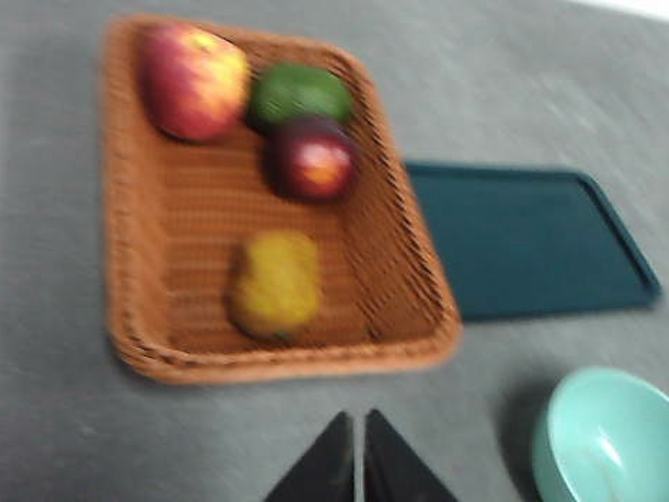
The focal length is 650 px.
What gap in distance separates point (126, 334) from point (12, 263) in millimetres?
120

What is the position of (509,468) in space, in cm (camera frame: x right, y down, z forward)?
(11.3, 14.0, 40.8)

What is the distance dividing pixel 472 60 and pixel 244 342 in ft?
1.544

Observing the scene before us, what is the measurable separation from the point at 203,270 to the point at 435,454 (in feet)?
0.613

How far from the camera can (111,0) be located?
1.905 feet

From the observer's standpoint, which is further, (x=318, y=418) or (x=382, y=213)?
(x=382, y=213)

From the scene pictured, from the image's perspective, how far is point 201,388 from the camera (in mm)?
377

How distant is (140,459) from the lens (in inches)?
13.45

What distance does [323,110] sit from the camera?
0.479m

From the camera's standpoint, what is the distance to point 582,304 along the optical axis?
52.0 cm

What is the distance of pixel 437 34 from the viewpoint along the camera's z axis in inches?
28.83

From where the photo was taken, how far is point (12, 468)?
0.321 metres

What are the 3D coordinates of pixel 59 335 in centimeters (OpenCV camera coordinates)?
(-15.5, 4.8, 37.1)

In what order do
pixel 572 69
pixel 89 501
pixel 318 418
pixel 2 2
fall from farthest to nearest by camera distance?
pixel 572 69 > pixel 2 2 > pixel 318 418 > pixel 89 501

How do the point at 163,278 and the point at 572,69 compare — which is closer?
the point at 163,278

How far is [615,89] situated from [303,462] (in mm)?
810

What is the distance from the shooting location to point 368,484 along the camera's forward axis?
0.336 ft
